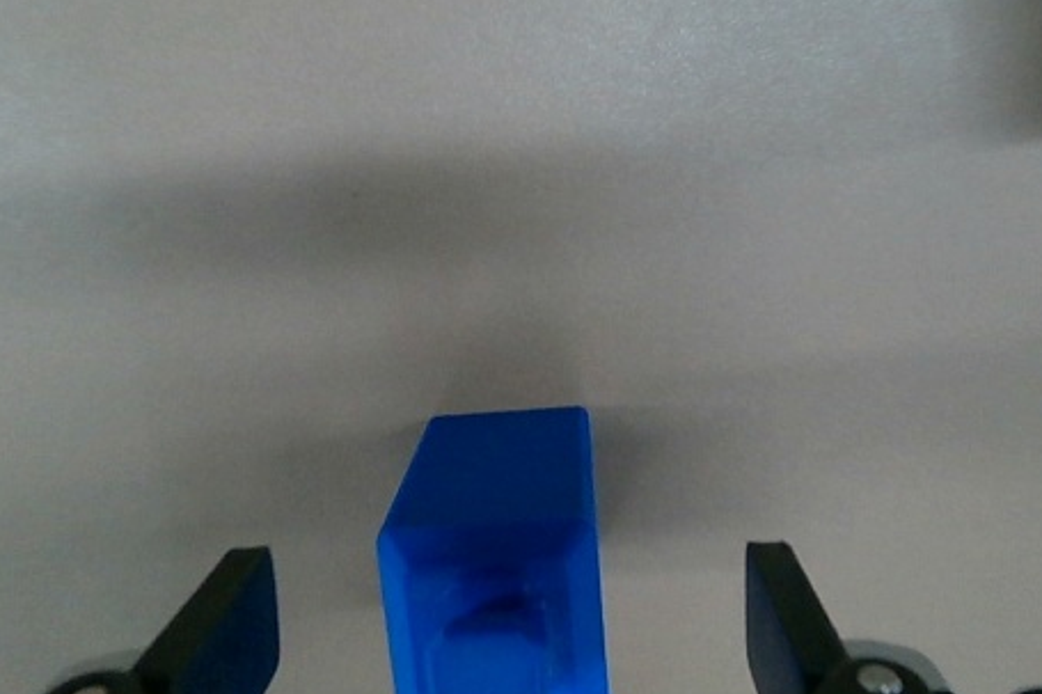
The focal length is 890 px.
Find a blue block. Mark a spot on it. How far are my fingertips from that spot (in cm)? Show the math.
Where the fingertips would meet: pixel (518, 547), depth ≈ 15.5 cm
Blue block: pixel (488, 534), depth ≈ 17.9 cm
Ahead = object depth − fingertip depth = 17.9 − 15.5 = 2.4 cm
Right of the fingertips ≈ -0.7 cm
Down from the fingertips ≈ 0.6 cm
Straight-line distance = √(ahead² + right² + down²) = √(2.4² + (-0.7)² + 0.6²) = 2.6 cm
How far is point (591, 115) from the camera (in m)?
0.234
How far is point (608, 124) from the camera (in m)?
0.235
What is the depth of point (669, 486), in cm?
25.0
